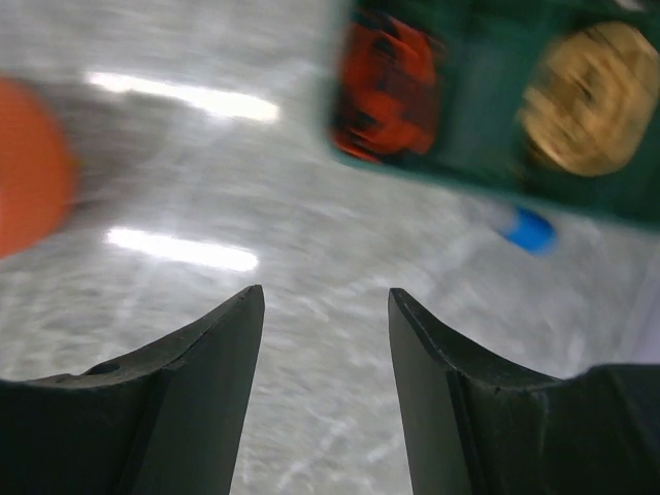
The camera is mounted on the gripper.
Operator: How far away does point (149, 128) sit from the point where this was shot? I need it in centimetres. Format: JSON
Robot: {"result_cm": 33}
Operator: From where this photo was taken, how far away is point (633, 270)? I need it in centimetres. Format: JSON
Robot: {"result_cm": 33}
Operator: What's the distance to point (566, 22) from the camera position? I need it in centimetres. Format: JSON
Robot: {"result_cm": 23}
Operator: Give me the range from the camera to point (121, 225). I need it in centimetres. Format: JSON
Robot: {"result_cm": 36}
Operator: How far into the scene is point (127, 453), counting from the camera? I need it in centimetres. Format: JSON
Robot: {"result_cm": 6}
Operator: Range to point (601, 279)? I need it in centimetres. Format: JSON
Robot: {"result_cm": 33}
